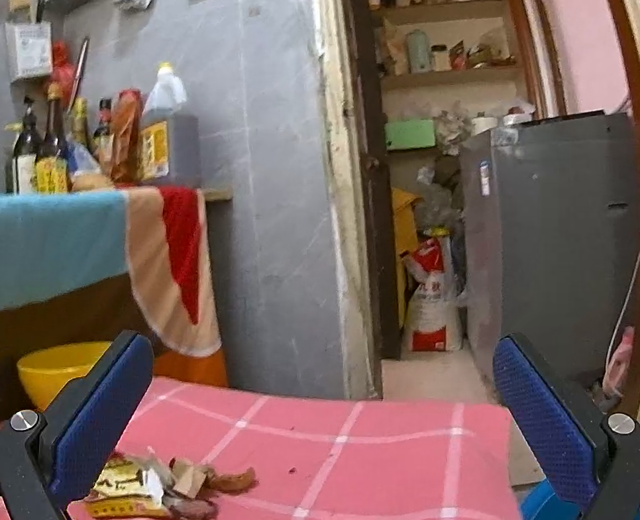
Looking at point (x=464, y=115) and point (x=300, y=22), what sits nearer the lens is point (x=300, y=22).
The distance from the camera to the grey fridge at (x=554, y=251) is 101.4 cm.
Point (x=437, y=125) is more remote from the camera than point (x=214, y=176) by 98.4 cm.
